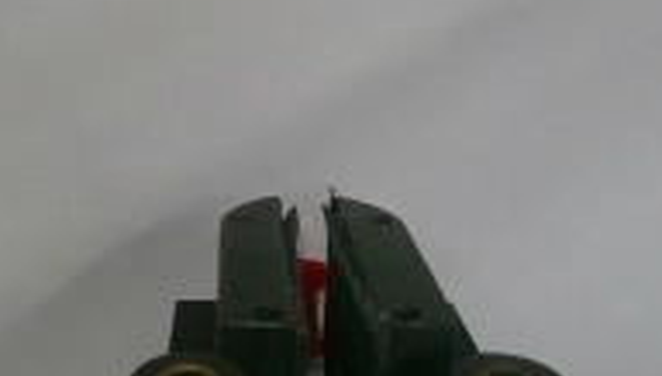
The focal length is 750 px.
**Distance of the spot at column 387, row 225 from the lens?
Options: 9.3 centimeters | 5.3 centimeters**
9.3 centimeters

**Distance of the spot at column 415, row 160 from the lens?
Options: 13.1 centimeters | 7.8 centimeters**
13.1 centimeters

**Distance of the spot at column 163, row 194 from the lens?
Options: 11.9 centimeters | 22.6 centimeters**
11.9 centimeters

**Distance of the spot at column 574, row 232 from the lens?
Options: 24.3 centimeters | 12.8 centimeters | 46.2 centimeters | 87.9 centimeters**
12.8 centimeters

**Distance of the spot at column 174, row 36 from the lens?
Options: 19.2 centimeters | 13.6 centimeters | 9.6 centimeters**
13.6 centimeters

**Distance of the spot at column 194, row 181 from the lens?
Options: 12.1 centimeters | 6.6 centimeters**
12.1 centimeters

